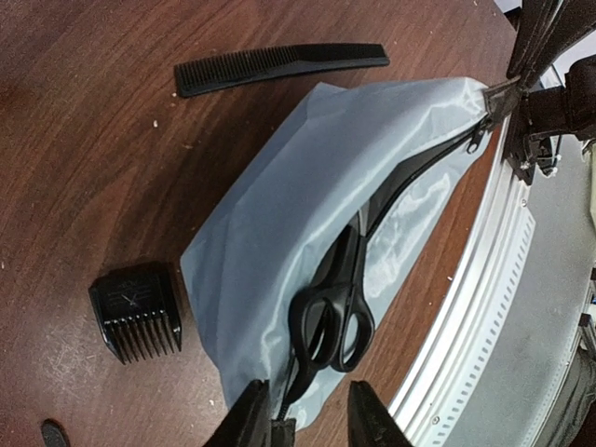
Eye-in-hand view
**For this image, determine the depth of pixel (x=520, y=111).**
Roughly 31.8 centimeters.

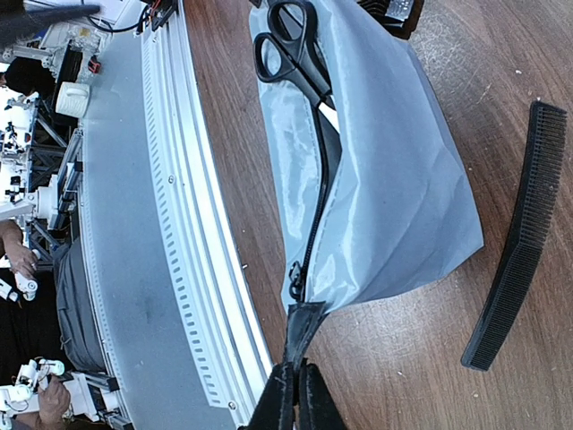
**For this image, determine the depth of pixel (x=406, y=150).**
Roughly 10.3 centimeters.

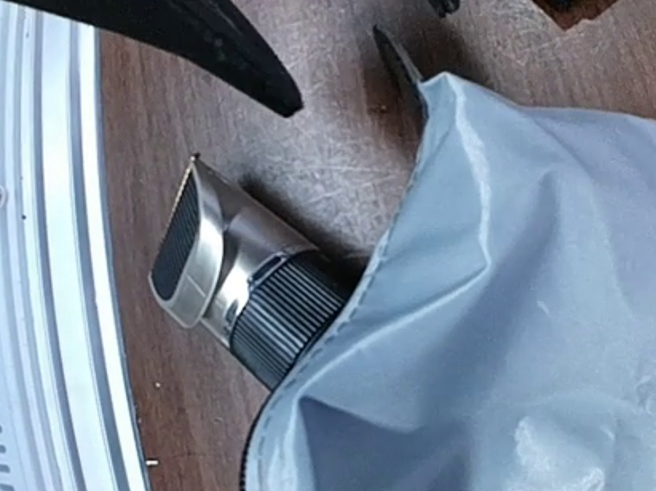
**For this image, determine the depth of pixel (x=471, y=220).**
Roughly 9.5 centimeters.

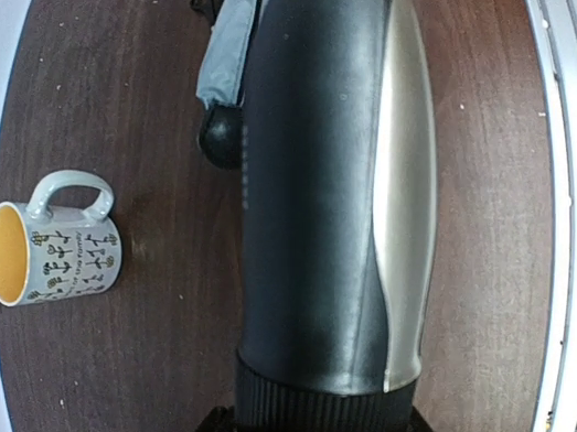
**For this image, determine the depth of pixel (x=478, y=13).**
Roughly 26.2 centimeters.

